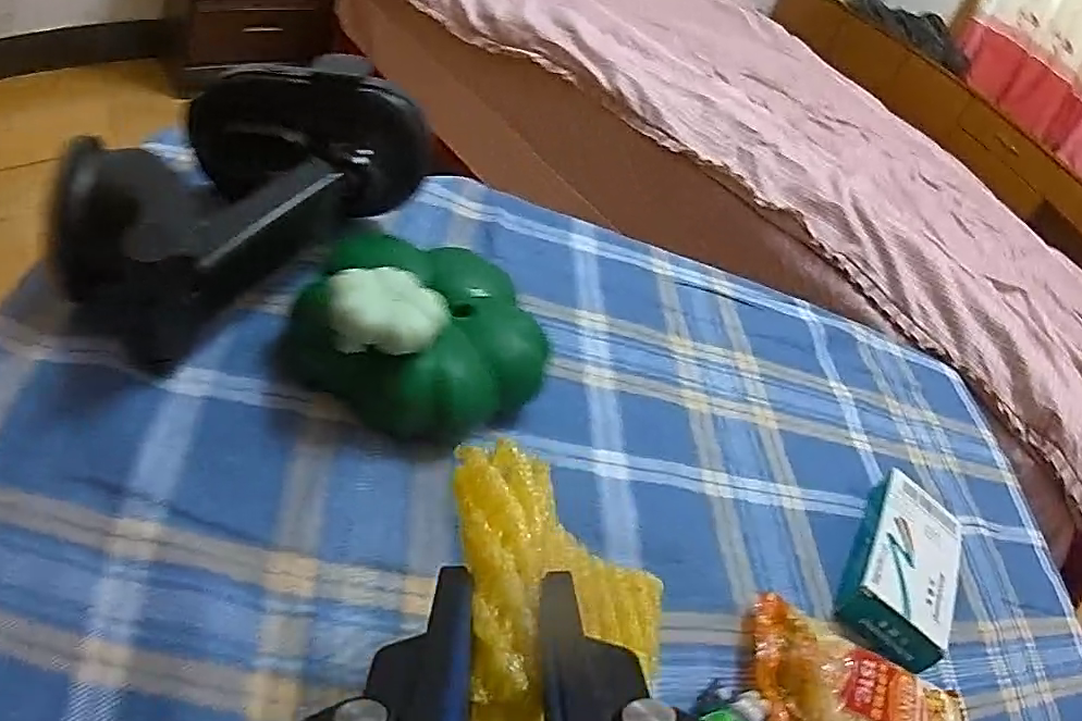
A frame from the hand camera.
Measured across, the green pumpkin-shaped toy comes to 8.4 centimeters.
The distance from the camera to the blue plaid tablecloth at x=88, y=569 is 15.4 centimeters.
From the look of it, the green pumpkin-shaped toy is 20.8 centimeters from the camera.
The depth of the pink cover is 89.9 centimeters.
